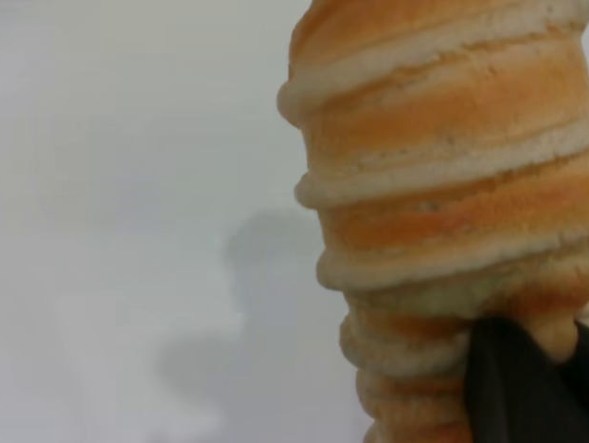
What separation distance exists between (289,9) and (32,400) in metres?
0.292

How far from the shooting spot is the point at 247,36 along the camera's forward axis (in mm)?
395

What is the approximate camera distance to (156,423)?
1.054ft

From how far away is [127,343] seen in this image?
13.08 inches

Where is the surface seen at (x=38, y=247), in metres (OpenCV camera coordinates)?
(-0.149, 0.015, 0.344)

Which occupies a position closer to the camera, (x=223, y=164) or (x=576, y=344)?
(x=576, y=344)

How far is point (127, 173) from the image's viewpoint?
1.187ft

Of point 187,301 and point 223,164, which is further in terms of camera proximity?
point 223,164

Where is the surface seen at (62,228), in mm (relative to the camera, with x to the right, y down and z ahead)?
(-137, 4, 348)

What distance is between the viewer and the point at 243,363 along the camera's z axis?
13.15 inches

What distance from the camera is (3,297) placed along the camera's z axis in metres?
0.334

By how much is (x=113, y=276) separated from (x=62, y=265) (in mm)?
30

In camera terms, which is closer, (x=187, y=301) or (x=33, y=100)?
(x=187, y=301)

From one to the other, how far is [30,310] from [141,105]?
0.463ft

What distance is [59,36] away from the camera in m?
0.384

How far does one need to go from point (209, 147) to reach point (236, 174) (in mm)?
24

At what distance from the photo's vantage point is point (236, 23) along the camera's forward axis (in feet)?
1.303
